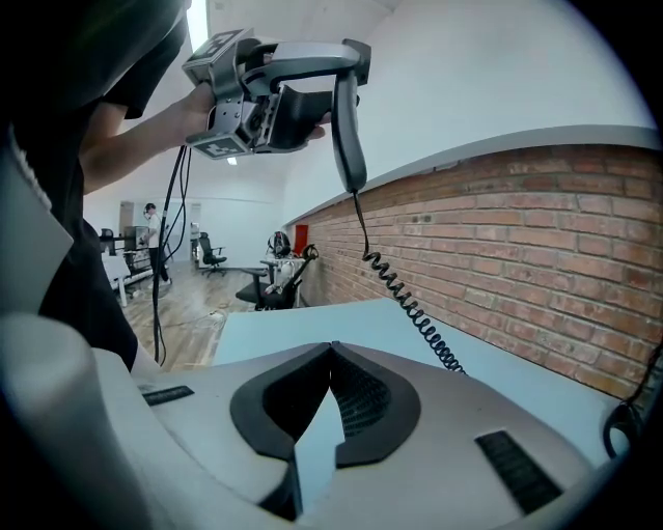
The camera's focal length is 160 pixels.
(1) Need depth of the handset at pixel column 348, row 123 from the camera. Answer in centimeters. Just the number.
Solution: 13.2
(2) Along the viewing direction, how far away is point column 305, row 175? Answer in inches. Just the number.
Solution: 82.4
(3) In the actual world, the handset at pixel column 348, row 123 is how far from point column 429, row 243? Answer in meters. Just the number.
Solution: 0.659
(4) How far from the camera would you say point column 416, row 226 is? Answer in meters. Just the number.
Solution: 0.697
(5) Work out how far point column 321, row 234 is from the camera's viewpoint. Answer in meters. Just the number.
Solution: 1.876
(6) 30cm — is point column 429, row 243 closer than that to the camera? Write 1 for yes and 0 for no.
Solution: 0
